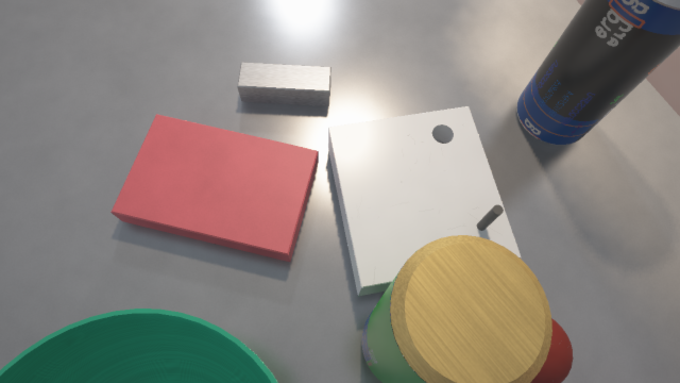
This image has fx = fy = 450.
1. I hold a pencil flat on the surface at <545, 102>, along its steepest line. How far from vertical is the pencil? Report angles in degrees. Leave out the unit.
0
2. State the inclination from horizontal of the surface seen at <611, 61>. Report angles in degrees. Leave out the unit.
90
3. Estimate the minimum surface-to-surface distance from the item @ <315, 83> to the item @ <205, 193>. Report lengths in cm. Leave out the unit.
3
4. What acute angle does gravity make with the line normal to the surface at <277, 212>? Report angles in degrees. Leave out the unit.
0
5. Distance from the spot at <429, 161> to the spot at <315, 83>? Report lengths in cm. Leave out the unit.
10
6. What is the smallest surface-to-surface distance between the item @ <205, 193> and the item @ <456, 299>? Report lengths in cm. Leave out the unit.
6
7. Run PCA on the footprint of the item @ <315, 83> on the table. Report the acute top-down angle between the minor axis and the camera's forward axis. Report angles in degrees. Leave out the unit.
3
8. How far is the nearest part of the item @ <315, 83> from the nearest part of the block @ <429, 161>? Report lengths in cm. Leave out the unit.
3
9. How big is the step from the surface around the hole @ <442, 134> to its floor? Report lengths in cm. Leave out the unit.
2
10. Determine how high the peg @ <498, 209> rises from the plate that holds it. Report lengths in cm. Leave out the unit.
3
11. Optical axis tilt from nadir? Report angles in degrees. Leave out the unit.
23
